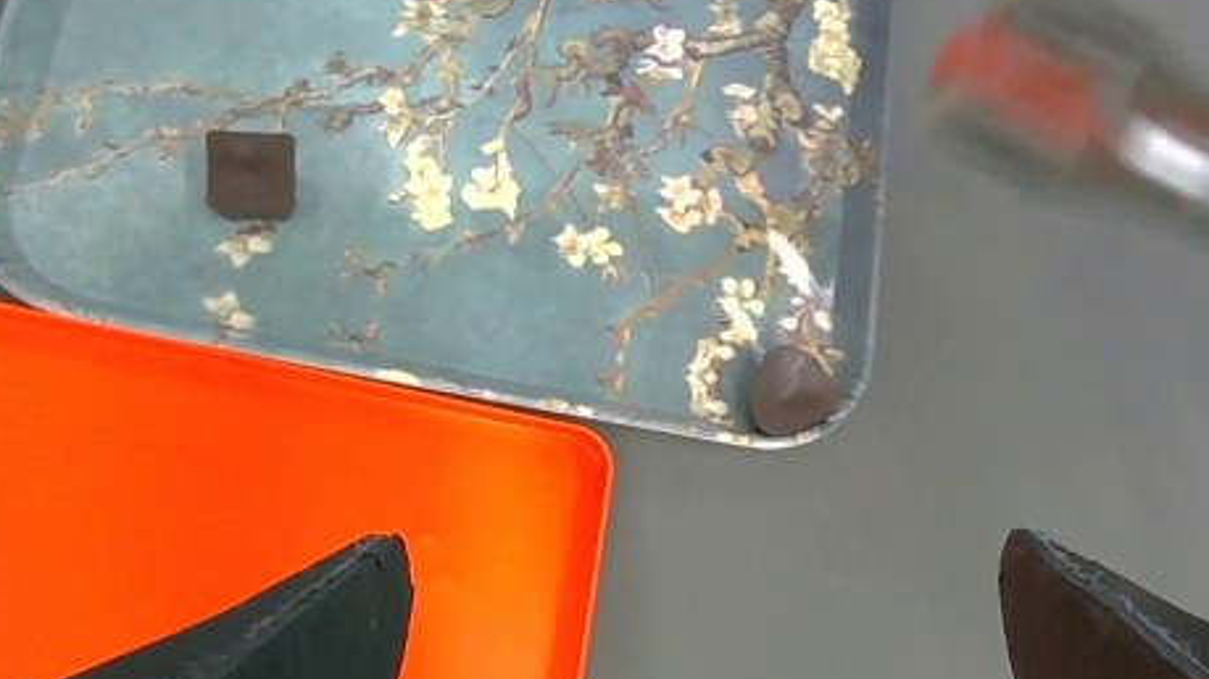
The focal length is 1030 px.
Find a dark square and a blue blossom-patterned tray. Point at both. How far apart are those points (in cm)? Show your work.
Dark square: pixel (251, 167), depth ≈ 33.0 cm
Blue blossom-patterned tray: pixel (591, 185), depth ≈ 38.2 cm
Offset in the image plane ≈ 10.5 cm
Depth offset = 38.2 - 33.0 = 5.2 cm
Straight-line distance = √(offset in the image plane² + depth offset²) = √(10.5² + 5.2²) = 11.7 cm
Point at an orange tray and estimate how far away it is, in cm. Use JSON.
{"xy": [98, 482], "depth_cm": 31.2}
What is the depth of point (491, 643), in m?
0.338
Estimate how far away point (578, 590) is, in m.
0.347
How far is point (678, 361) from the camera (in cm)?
37.7
